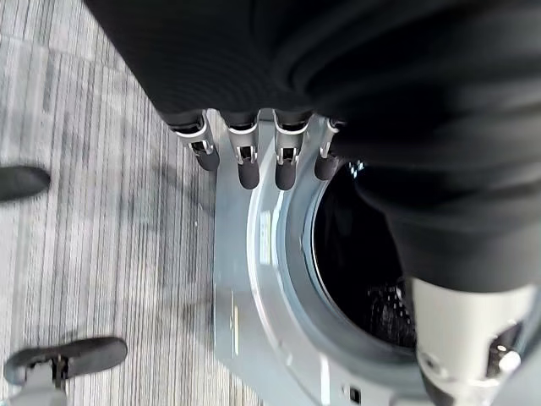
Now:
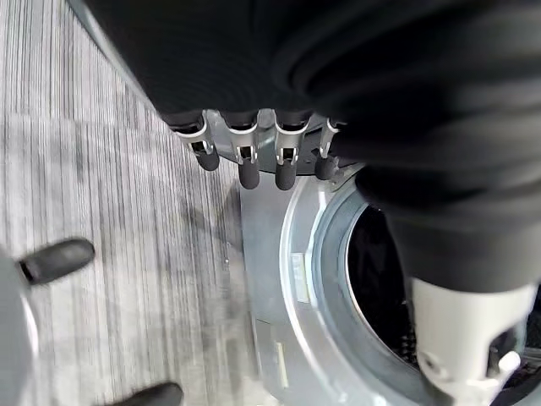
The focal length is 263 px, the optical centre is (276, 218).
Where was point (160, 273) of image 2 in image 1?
[120, 222]
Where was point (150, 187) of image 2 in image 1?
[121, 131]
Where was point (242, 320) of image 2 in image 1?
[202, 282]
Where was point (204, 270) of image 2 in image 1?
[169, 227]
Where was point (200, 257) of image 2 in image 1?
[167, 213]
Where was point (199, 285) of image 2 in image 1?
[162, 242]
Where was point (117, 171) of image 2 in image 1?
[87, 107]
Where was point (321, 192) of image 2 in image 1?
hidden
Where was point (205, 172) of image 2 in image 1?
hidden
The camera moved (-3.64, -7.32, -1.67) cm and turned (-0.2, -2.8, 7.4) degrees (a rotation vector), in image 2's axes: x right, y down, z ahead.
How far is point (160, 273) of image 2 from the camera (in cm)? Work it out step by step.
Match in image 1: (120, 222)
Lens distortion: small
Without the rotation = (120, 222) rotated by (0.2, 2.8, -7.4) degrees = (139, 240)
Disparity in y = 240 - 273 = -33 px
Pixels from centre = 240 - 218 = 22 px
Depth = (focal length · move down - pixels from centre · move ahead) / disparity = (263 · (-7.32) - 22 · (-1.67)) / (-33) = (-1925.16 - (-36.74)) / (-33) = -1888.42 / (-33) = 57.2 cm
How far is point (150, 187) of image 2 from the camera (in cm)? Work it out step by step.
Match in image 1: (121, 131)
Lens distortion: small
Without the rotation = (121, 131) rotated by (0.2, 2.8, -7.4) degrees = (128, 152)
Disparity in y = 152 - 187 = -35 px
Pixels from centre = 152 - 218 = -66 px
Depth = (focal length · move down - pixels from centre · move ahead) / disparity = (263 · (-7.32) - (-66) · (-1.67)) / (-35) = (-1925.16 - 110.22) / (-35) = -2035.38 / (-35) = 58.2 cm
